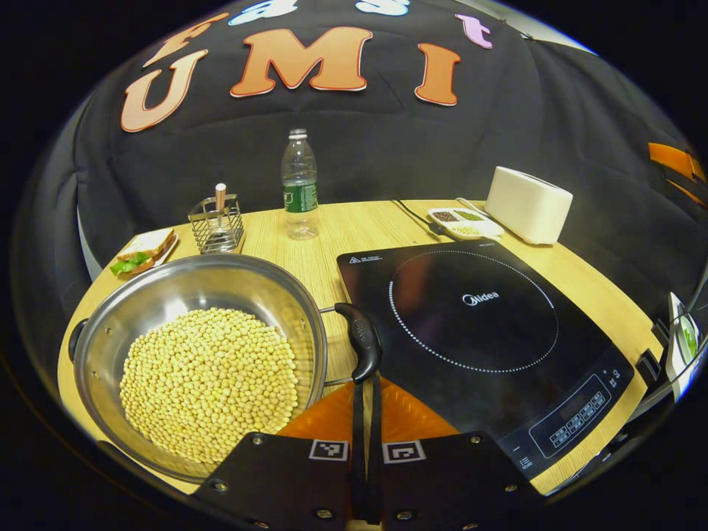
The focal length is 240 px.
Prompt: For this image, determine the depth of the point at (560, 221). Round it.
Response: 36cm.

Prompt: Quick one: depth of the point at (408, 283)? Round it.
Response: 24cm.

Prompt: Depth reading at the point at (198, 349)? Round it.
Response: 19cm.

